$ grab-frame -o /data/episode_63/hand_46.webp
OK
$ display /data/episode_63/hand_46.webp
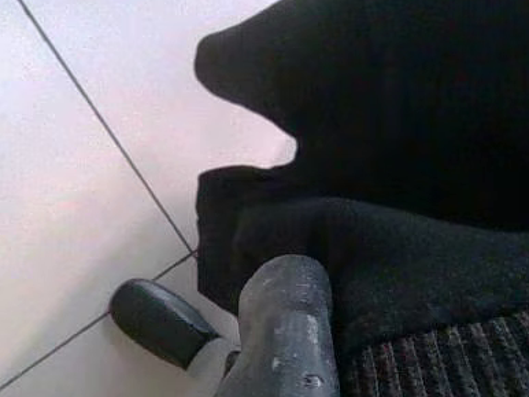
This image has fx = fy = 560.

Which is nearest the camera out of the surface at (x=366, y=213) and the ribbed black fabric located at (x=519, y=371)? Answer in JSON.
{"answer": "ribbed black fabric located at (x=519, y=371)"}
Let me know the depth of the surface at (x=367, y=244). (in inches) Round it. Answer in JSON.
{"answer_in": 4}
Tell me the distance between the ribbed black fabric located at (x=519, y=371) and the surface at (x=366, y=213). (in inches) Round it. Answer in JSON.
{"answer_in": 2}
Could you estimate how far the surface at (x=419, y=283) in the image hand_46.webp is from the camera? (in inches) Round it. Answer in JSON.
{"answer_in": 3}
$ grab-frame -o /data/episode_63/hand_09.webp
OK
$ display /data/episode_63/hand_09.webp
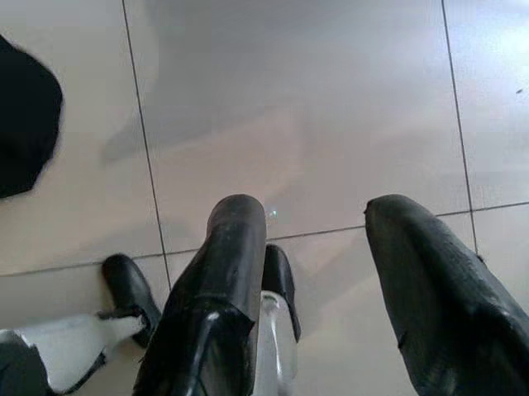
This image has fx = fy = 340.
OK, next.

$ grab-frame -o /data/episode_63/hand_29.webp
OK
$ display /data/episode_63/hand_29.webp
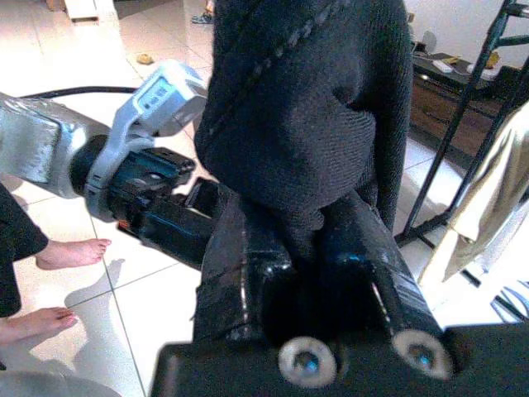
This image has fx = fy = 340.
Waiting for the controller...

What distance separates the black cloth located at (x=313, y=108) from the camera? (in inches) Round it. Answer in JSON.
{"answer_in": 2}
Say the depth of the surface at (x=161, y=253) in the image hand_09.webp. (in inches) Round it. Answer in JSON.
{"answer_in": 25}
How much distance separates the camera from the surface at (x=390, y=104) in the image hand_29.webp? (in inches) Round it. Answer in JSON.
{"answer_in": 3}
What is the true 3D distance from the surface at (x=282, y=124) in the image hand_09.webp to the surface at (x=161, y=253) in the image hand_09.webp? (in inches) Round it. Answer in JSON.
{"answer_in": 13}
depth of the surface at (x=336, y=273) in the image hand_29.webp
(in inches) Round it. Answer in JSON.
{"answer_in": 2}
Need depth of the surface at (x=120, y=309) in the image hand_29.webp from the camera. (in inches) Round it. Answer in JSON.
{"answer_in": 36}
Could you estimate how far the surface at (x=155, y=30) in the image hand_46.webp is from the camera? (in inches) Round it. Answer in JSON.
{"answer_in": 25}
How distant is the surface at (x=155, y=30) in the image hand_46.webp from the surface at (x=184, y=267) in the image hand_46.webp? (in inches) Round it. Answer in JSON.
{"answer_in": 11}
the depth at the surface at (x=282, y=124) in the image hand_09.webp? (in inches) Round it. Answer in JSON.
{"answer_in": 23}
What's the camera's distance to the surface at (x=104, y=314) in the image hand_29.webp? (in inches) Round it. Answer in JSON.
{"answer_in": 35}
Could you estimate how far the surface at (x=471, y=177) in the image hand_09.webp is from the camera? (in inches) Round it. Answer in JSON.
{"answer_in": 23}
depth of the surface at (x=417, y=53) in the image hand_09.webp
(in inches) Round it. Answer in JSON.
{"answer_in": 22}
